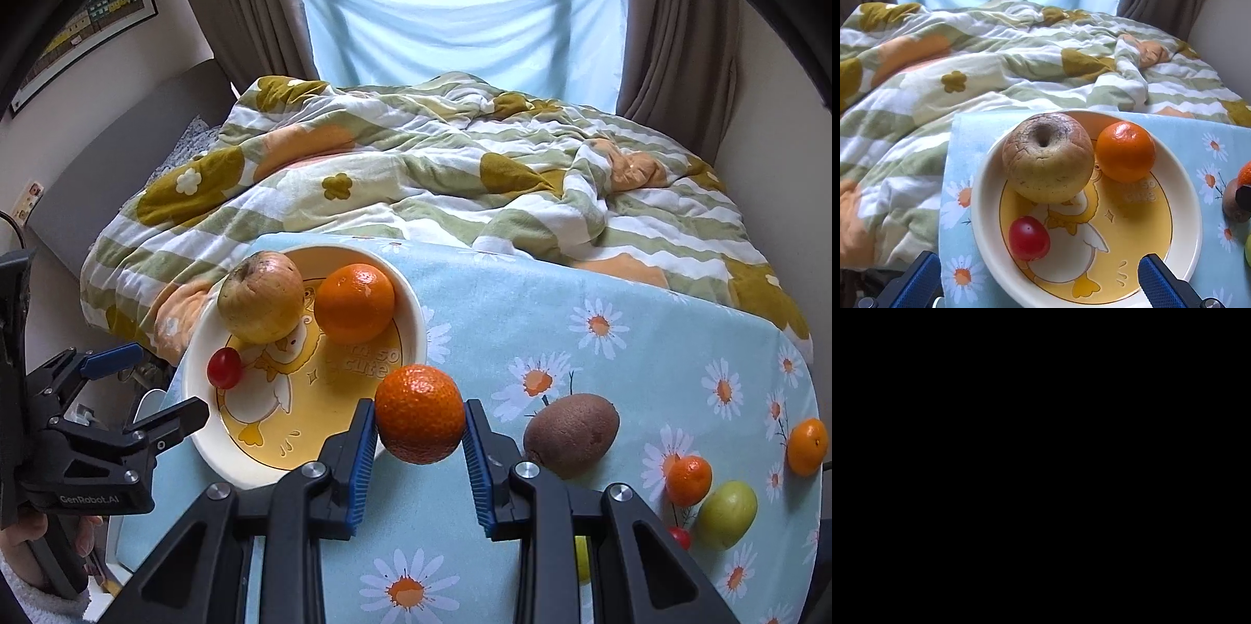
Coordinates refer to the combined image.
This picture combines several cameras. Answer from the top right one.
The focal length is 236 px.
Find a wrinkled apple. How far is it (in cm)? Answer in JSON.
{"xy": [1048, 157], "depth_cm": 15.6}
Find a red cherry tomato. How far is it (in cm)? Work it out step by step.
Location: (1029, 238)
Opposite edges: (1022, 215), (1034, 260)
Size in the image = √((1034 − 1022)² + (260 − 215)²) = 47 px
True size ≈ 3.3 cm
Depth = focal length × true size / size in the image = 236 × 3.3 / 47 = 16.6 cm
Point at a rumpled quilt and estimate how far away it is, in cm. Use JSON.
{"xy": [890, 106], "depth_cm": 45.4}
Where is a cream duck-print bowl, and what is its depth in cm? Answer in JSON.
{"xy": [985, 228], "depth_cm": 16.5}
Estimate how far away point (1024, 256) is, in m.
0.163
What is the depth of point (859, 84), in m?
0.463
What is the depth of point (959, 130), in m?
0.248
